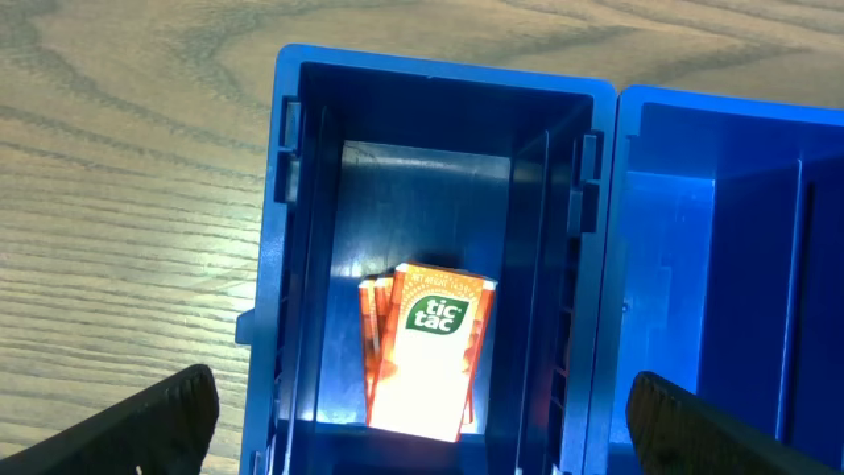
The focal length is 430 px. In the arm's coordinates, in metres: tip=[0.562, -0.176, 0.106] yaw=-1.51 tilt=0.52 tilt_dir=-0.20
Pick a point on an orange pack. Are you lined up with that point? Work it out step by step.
Orange pack: at (441, 298)
Spot straight below the gripper: (400, 344)
Offset right in the image ≈ 0.013 m
Offset up in the image ≈ 0.017 m
Image right, in the arm's axes = (cos(yaw), sin(yaw)) = (cos(-1.51), sin(-1.51)) = (0.061, -0.998)
Image up, in the arm's axes = (-sin(yaw), cos(yaw)) = (0.998, 0.061)
Move = offset right · image right + offset up · image up = 0.013 · (0.061, -0.998) + 0.017 · (0.998, 0.061) = (0.018, -0.012) m
Target = tip + move = (0.562, -0.176) + (0.018, -0.012) = (0.580, -0.188) m
Length of the move = √(0.018² + (-0.012)²) = 0.022 m
Lined up (within 0.02 m)? 0.022 ≥ 0.02, so no
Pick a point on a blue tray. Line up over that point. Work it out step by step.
Blue tray: at (657, 248)
Spot straight below the gripper: (400, 344)
Offset right in the image ≈ 0.122 m
Offset up in the image ≈ 0.037 m
Image right, in the arm's axes = (cos(yaw), sin(yaw)) = (cos(-1.51), sin(-1.51)) = (0.061, -0.998)
Image up, in the arm's axes = (-sin(yaw), cos(yaw)) = (0.998, 0.061)
Move = offset right · image right + offset up · image up = 0.122 · (0.061, -0.998) + 0.037 · (0.998, 0.061) = (0.044, -0.119) m
Target = tip + move = (0.562, -0.176) + (0.044, -0.119) = (0.606, -0.295) m
Length of the move = √(0.044² + (-0.119)²) = 0.127 m
Already lined up (within 0.02 m)? 0.127 ≥ 0.02, so no
